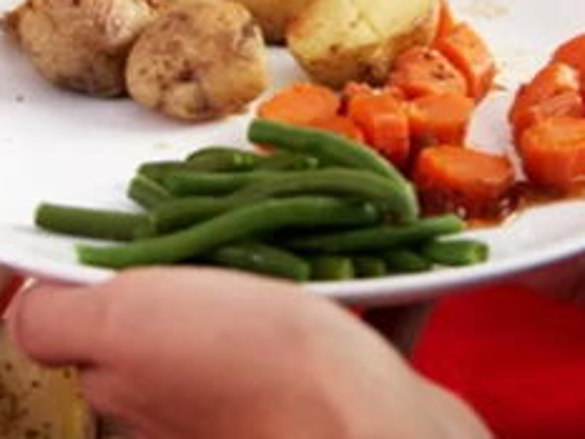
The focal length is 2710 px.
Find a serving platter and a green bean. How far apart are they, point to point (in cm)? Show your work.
Serving platter: at (86, 151), depth ≈ 87.1 cm
Green bean: at (212, 234), depth ≈ 82.0 cm
Difference in the image plane ≈ 4.3 cm
Depth difference = 87.1 − 82.0 = 5.1 cm
Total distance = √(difference in the image plane² + depth difference²) = √(4.3² + 5.1²) = 6.7 cm
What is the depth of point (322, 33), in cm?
89.3
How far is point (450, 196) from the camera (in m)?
0.826
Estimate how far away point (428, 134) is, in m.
0.850
